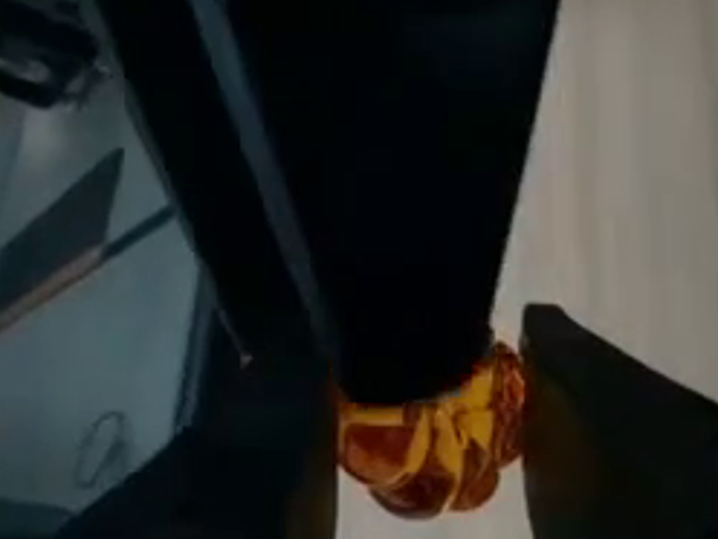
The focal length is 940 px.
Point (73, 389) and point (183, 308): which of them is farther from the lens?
point (73, 389)

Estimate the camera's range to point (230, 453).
7.0 centimeters

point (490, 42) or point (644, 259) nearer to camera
point (490, 42)

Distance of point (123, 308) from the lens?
294.6 centimeters

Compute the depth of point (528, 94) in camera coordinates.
7.3 centimeters

